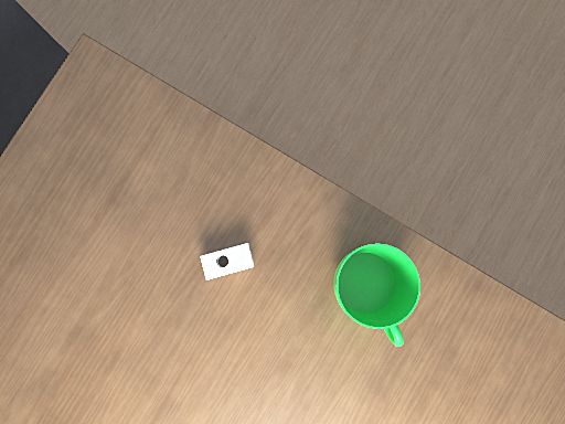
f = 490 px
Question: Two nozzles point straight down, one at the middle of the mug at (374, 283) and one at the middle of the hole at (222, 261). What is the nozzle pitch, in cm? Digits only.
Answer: 18

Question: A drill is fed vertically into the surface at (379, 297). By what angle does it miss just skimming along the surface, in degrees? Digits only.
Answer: 90

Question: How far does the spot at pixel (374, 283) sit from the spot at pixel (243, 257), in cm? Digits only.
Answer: 17

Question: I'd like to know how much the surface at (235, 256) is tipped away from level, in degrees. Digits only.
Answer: 0

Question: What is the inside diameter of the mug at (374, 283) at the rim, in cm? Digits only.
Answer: 9

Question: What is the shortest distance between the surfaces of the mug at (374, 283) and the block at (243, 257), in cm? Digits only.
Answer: 10

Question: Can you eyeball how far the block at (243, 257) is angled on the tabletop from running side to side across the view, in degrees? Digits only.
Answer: 16

